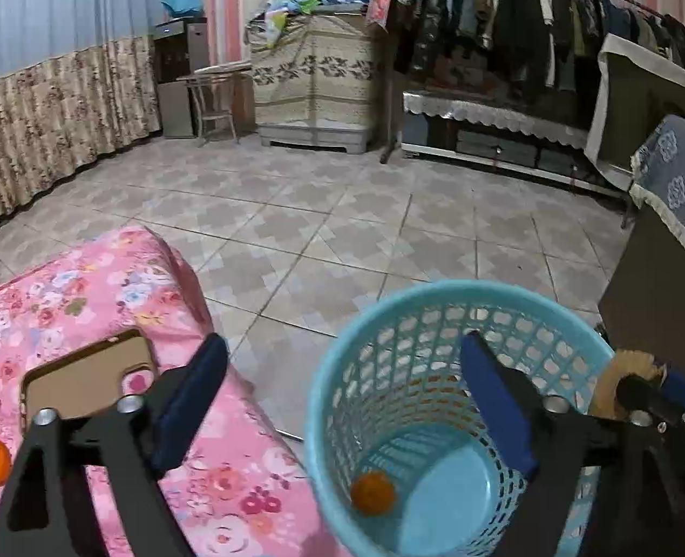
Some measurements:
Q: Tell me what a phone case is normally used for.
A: It is used to protect a phone from scratches and knocks.
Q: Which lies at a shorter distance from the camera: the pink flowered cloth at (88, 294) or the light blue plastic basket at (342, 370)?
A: light blue plastic basket
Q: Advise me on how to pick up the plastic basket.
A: Grip it firmly by the rim and keep it upright so that nothing inside falls out.
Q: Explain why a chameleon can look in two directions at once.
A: Its eyes can move independently of each other.
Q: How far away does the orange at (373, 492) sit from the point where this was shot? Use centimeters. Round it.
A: 29
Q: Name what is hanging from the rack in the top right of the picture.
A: Clothes are hanging from the rack there.
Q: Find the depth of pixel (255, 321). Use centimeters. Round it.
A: 90
